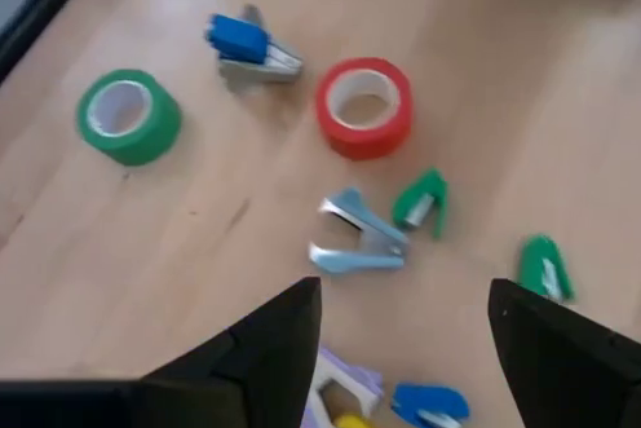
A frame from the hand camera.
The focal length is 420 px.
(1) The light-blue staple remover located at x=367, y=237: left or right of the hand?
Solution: left
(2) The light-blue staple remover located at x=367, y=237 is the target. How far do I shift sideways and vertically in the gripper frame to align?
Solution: left by 1.3 centimetres / down by 3.4 centimetres
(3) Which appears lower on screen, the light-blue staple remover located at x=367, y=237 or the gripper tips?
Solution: the gripper tips
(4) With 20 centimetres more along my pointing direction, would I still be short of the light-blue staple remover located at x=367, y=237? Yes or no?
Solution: no
